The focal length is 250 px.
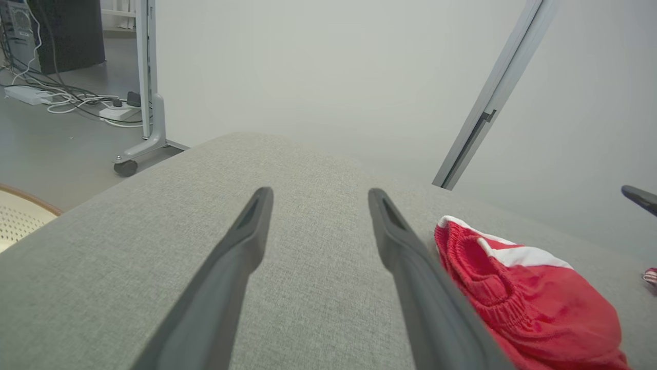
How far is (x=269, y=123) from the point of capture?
2.851 feet

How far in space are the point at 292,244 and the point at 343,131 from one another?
59.2 cm

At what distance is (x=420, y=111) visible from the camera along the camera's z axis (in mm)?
720

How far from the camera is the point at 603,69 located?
0.570 meters

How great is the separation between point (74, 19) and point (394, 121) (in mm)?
2030

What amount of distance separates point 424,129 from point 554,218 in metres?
0.480

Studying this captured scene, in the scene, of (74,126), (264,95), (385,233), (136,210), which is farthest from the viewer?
(74,126)

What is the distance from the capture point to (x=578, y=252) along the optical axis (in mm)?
390

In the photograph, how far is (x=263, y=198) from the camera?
96 mm

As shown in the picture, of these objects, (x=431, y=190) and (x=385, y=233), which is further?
(x=431, y=190)

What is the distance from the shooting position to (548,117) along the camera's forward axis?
2.114 ft

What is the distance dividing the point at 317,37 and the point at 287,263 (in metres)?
0.665

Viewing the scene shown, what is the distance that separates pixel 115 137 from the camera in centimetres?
113.2

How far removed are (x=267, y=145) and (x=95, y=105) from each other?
1.493 meters

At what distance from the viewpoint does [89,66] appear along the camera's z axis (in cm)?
173.6

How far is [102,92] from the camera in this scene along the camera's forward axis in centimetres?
148.0

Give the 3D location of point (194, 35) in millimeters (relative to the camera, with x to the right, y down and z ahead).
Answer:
(-438, -452, 810)

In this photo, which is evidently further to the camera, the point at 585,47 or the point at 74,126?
the point at 74,126

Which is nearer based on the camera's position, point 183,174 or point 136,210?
point 136,210

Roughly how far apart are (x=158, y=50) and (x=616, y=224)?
1.559m

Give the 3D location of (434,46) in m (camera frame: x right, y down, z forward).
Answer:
(0.266, -0.327, 0.644)

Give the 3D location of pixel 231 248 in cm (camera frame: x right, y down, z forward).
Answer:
(-2.9, 2.2, 7.6)

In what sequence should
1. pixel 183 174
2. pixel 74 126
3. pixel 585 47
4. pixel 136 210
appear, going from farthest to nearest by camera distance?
pixel 74 126 > pixel 585 47 > pixel 183 174 > pixel 136 210
